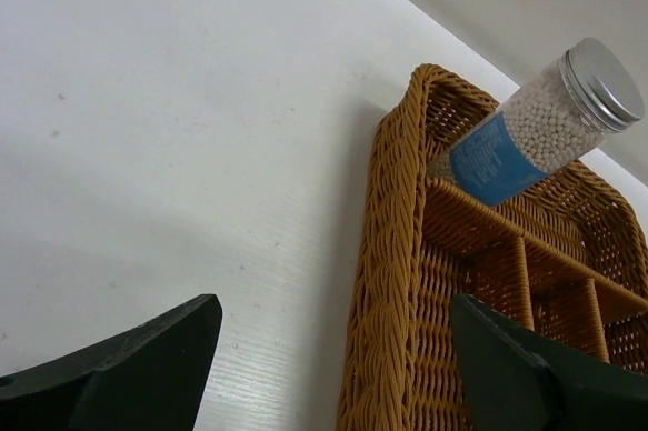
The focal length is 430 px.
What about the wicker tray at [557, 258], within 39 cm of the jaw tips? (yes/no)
yes
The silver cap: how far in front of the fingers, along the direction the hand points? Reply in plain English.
Along the tool axis, the silver cap sits beyond the tool tip by 13.9 cm.
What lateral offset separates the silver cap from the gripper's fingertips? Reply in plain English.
The side-to-side move that centers the gripper on the silver cap is 14.1 cm right.
